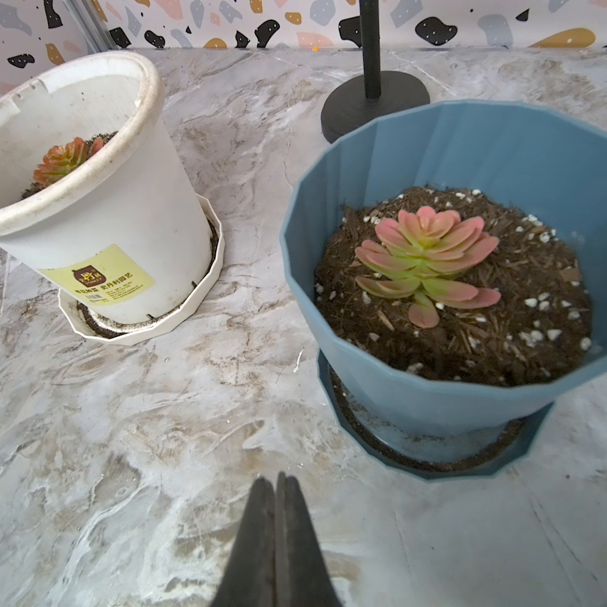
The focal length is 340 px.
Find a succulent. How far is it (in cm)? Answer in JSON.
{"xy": [63, 159], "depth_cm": 23.9}
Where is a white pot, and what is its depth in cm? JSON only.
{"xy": [113, 231], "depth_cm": 20.6}
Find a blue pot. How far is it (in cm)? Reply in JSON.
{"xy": [545, 165], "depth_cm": 15.6}
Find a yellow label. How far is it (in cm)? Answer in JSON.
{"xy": [107, 279], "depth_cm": 22.6}
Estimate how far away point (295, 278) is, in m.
0.14
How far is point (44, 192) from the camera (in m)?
0.17
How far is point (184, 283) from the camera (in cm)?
27.1
